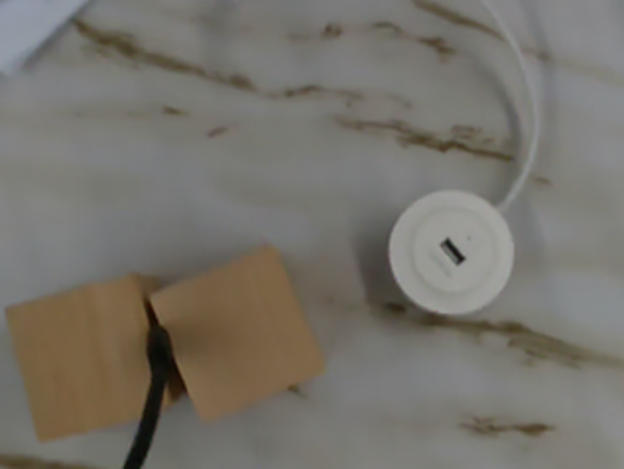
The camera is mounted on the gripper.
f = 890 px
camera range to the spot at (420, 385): 44.3 cm.
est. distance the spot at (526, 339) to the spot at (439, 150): 10.4 cm.
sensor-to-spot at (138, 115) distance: 45.0 cm.
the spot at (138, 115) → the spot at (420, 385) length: 19.6 cm.
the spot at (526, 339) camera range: 44.4 cm.
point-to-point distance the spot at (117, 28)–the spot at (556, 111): 22.5 cm.
